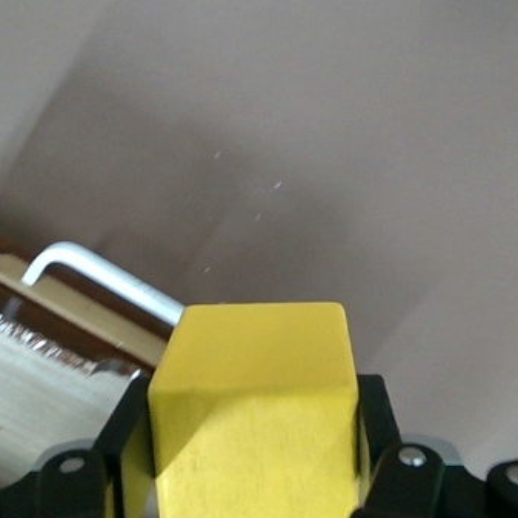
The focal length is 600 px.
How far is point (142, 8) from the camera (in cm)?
44.7
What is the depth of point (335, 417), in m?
0.13
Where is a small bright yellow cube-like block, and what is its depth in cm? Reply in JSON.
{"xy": [252, 392], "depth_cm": 13.3}
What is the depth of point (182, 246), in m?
0.51
